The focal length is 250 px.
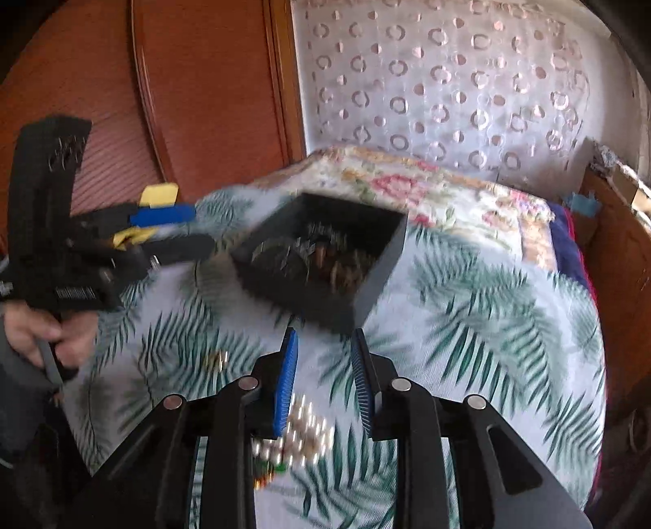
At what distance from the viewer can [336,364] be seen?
0.190m

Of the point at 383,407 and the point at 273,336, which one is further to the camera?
the point at 273,336

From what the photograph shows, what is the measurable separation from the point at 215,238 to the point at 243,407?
317mm

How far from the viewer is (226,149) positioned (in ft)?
3.144

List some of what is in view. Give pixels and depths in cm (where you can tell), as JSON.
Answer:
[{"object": "pearl strand", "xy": [305, 431]}, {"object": "box", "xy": [378, 265], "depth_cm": 18.9}]

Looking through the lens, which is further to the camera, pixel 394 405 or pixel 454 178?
pixel 454 178

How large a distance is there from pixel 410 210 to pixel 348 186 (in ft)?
0.999

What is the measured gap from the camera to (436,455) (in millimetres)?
48

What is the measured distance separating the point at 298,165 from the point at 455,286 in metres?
1.165

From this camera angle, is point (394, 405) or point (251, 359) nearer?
point (394, 405)

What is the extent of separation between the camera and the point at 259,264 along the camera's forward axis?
0.200m

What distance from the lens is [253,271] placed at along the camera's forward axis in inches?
8.32

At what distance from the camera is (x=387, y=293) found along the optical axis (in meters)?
0.236

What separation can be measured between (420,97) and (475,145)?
1.791ft

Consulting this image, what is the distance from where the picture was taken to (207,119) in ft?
2.637

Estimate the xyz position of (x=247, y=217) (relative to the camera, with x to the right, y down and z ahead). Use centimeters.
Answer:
(-11.8, -8.9, 36.9)

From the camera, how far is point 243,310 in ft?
0.782

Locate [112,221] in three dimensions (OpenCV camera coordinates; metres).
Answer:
(-0.167, -0.042, 0.142)
